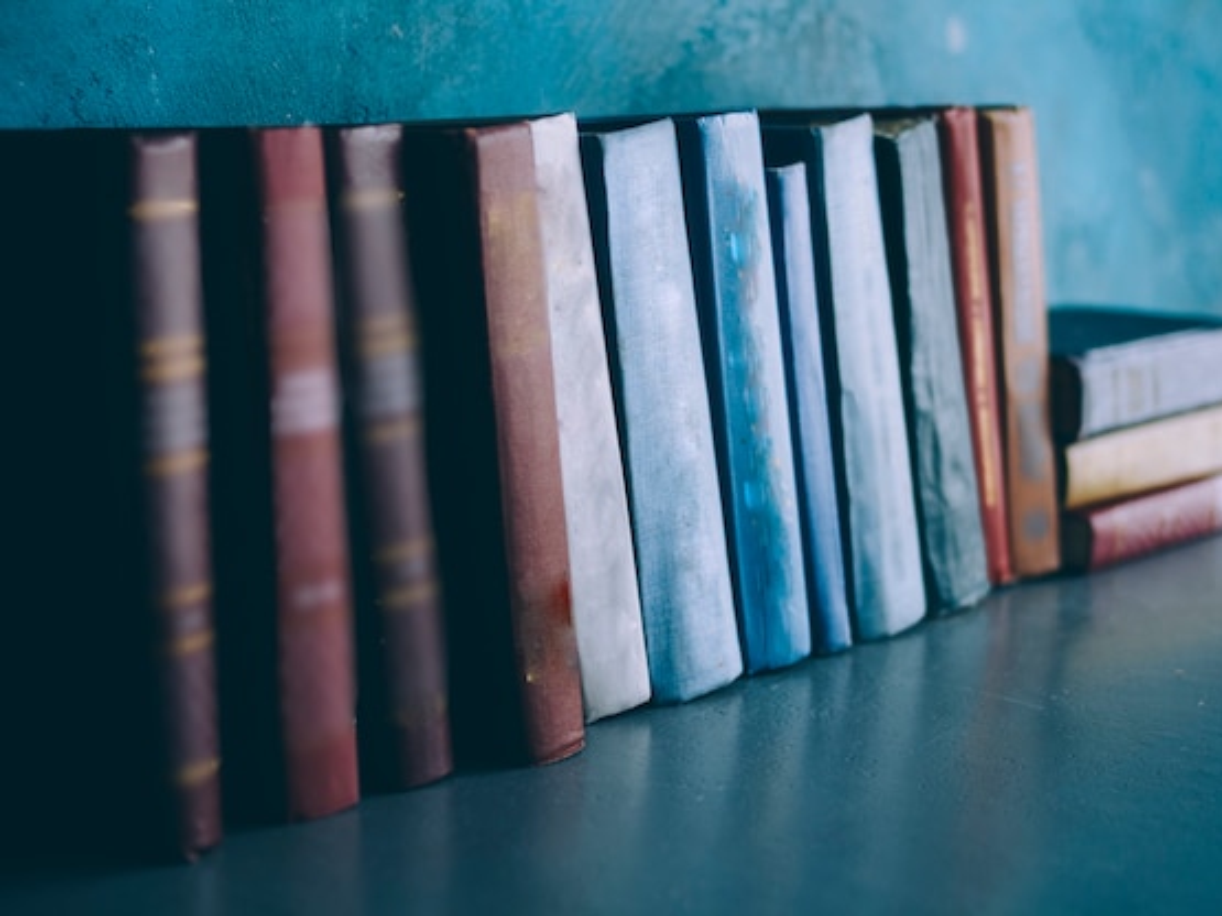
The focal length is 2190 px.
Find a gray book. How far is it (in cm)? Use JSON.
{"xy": [588, 437], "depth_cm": 72.9}
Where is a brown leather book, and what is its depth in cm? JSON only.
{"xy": [175, 470], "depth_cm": 64.4}
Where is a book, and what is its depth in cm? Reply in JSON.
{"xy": [388, 470], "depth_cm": 68.2}
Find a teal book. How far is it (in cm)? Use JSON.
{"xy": [663, 410], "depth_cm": 74.5}
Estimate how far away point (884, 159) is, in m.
0.816
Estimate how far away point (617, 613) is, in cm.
73.6
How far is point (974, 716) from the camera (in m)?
0.755
